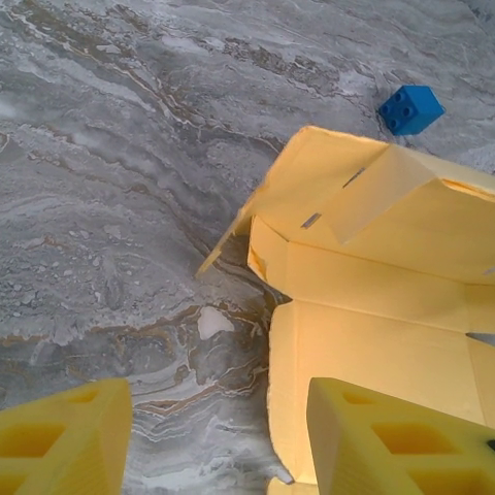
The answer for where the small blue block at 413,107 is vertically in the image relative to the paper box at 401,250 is up.
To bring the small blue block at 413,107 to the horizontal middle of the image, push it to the left.
